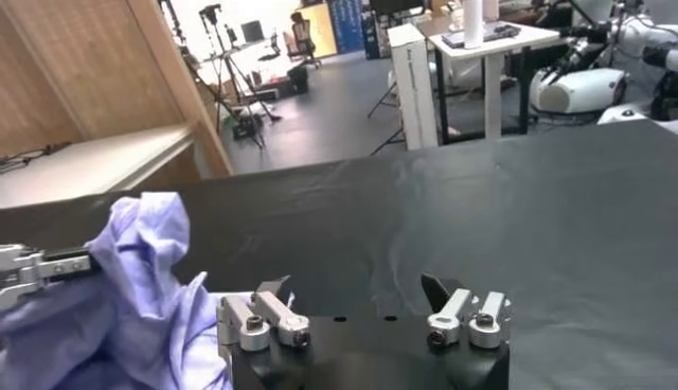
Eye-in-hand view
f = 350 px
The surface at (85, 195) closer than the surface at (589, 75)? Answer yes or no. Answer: yes
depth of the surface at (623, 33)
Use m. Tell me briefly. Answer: Maybe 1.23 m.
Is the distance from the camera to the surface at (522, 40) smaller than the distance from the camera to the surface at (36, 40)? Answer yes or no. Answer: yes
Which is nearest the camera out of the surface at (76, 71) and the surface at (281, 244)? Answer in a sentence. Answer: The surface at (281, 244) is the nearer one.
